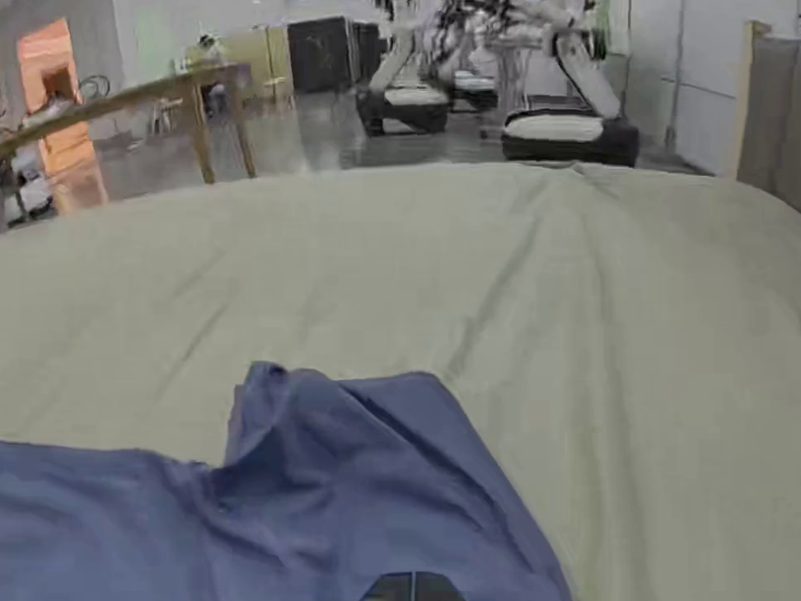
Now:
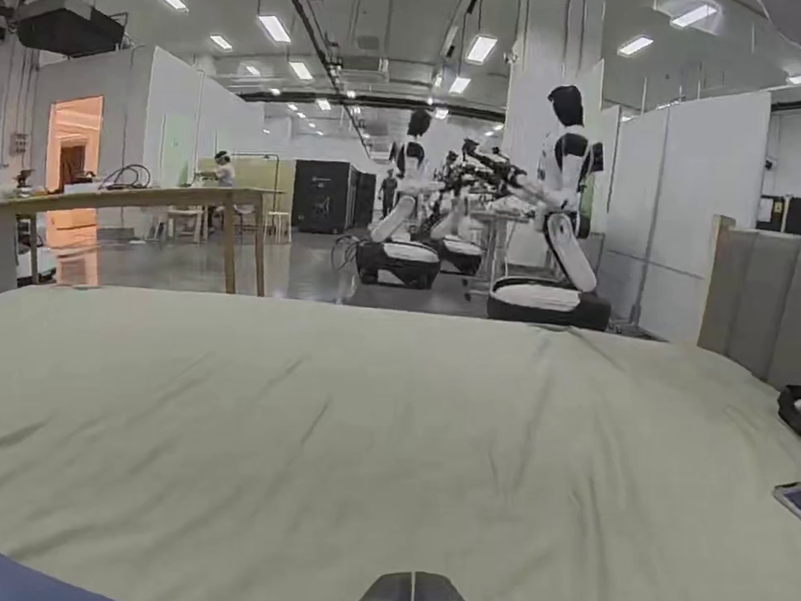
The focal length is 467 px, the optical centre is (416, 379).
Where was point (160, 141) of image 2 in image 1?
[136, 42]
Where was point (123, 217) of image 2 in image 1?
[116, 124]
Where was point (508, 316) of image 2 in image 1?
[523, 154]
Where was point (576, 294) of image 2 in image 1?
[598, 122]
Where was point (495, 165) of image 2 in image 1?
out of view
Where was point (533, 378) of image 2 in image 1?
[504, 244]
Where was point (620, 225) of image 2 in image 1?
[644, 46]
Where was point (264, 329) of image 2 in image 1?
[187, 233]
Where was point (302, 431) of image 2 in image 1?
[160, 387]
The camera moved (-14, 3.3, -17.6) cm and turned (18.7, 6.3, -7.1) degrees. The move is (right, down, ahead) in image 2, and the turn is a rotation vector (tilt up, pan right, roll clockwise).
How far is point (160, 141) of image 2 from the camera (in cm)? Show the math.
In image 1: (136, 42)
Lens distortion: too large to triangulate
Depth: about 602.0 cm
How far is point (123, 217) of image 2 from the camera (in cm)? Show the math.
In image 1: (116, 124)
Lens distortion: too large to triangulate
Depth: about 602.0 cm
